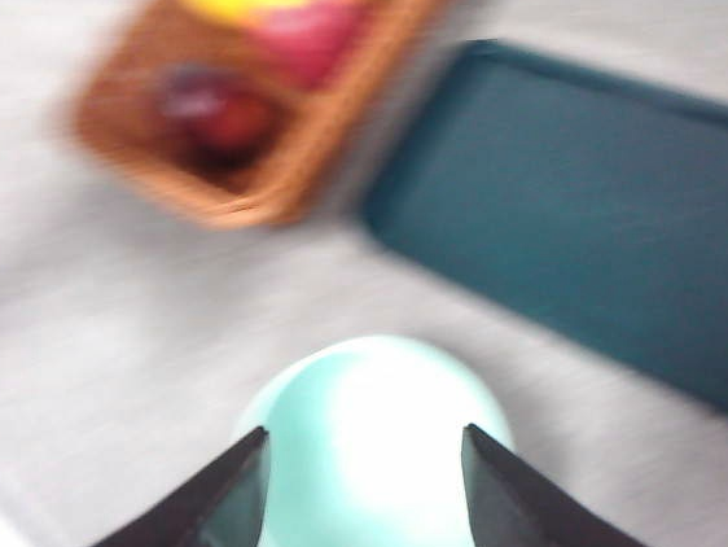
TCP to the dark green tray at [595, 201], side/vertical/depth components? [mm] A rough figure will do. Format: JSON Use signs: + is right and down and forward. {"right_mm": 126, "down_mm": -9, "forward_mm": 214}
What distance is the teal bowl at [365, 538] from the robot's fingertips? [mm] A rough figure will do. Format: JSON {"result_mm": 192}
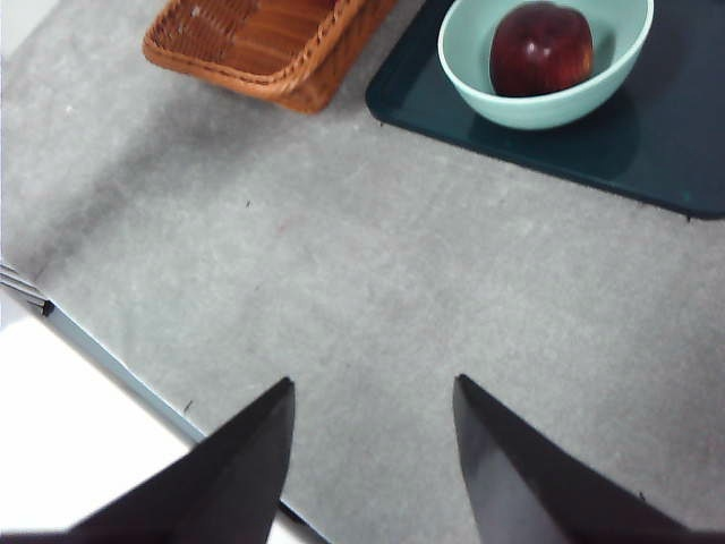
TCP to the teal bowl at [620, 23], side/vertical/depth components? [mm] A rough figure will do. Format: JSON Positive means right and down and forward. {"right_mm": 150, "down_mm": -99, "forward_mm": 238}
What distance is the basket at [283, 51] from the robot's fingertips? [mm] A rough figure will do. Format: JSON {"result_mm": 405}
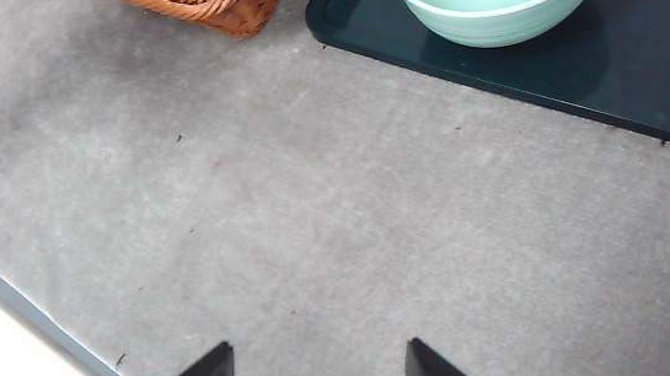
TCP to the dark tray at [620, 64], side/vertical/depth components? [mm] A rough figure will do. Format: JSON Use signs: + is right and down and forward. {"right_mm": 163, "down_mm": -45, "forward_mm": 207}
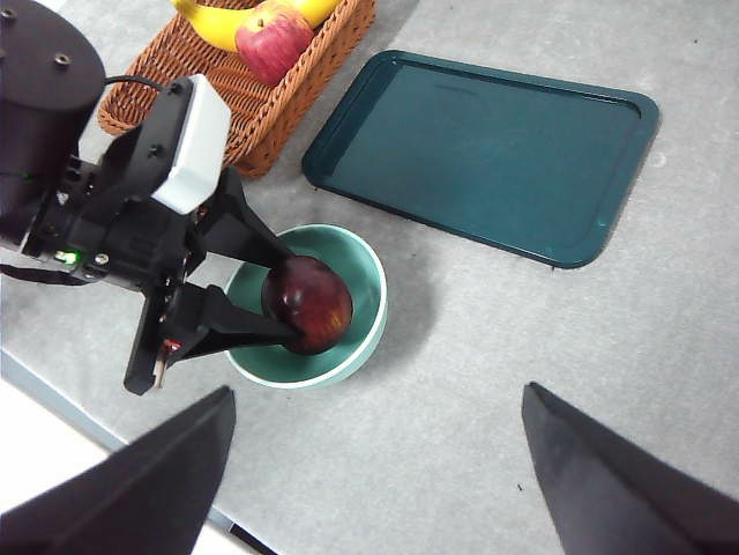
TCP to the dark green tray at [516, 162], side/vertical/depth components? [mm] A rough figure will do. Format: JSON Use signs: + is right and down and forward. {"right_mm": 111, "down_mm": -6, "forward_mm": 319}
